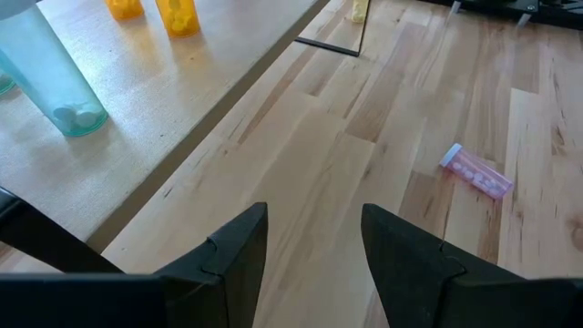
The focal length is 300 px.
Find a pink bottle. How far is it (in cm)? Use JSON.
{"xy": [478, 171], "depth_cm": 28.7}
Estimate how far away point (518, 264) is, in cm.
24.7
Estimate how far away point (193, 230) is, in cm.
27.0
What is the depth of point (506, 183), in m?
0.27
